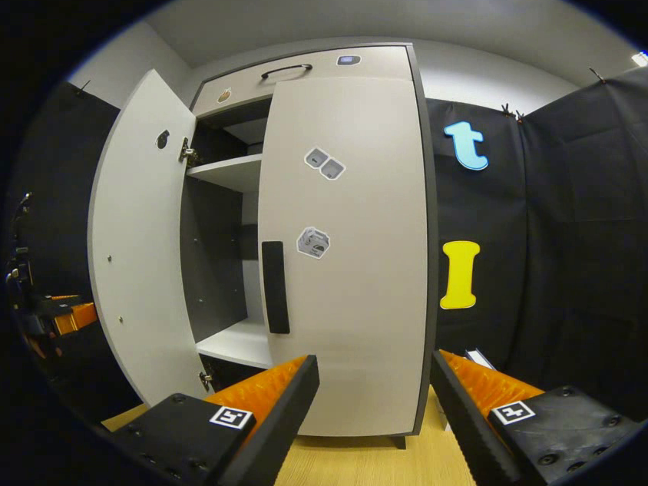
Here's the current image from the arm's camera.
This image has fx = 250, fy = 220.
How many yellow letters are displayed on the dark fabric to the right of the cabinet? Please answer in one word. One
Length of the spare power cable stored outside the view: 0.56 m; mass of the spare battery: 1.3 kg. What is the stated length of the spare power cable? The stated length of the spare power cable is 0.56 m.
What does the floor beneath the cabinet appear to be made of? The floor appears to be made of wood or a wood-effect material.
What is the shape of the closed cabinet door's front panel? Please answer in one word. Rectangular
Could you estimate how far the shelves at x=227, y=176 is from the camera? Tell me briefly. 52.1 cm from the camera.
